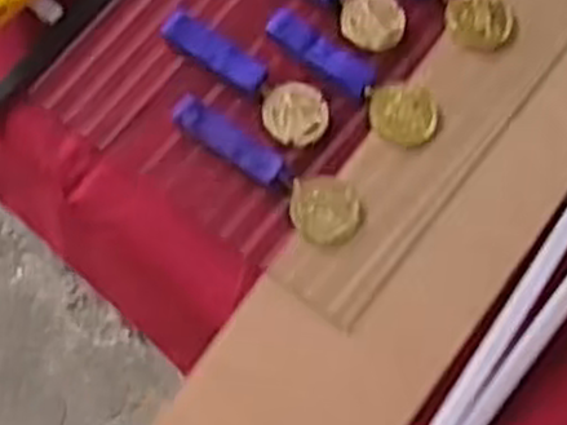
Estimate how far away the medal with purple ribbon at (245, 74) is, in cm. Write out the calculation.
Opposite edges: (167, 19), (324, 137)
Actual size ≈ 15.2 cm
Size in the image = √((324 − 167)² + (137 − 19)²) = 196 px
Focal length ≈ 1000 px
Depth = focal length × actual size / size in the image = 1000 × 15.2 / 196 = 77.6 cm
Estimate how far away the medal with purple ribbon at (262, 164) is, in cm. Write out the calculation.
Opposite edges: (186, 97), (353, 235)
Actual size ≈ 16.3 cm
Size in the image = √((353 − 186)² + (235 − 97)²) = 217 px
Depth = focal length × actual size / size in the image = 1000 × 16.3 / 217 = 75.1 cm
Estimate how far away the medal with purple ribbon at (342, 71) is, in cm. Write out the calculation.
Opposite edges: (266, 29), (436, 134)
Actual size ≈ 15.4 cm
Size in the image = √((436 − 266)² + (134 − 29)²) = 200 px
Depth = focal length × actual size / size in the image = 1000 × 15.4 / 200 = 77.0 cm
